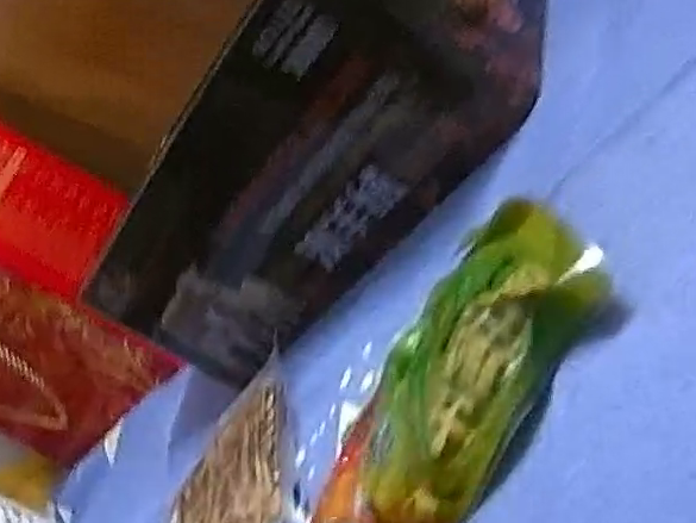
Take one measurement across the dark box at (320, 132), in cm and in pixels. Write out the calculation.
Physical size ≈ 8.3 cm
Endpoints: (219, 59), (428, 210)
Size in pixels = √((428 − 219)² + (210 − 59)²) = 258 px
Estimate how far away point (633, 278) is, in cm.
16.5
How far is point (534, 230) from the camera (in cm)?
18.7
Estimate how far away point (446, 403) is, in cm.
19.1
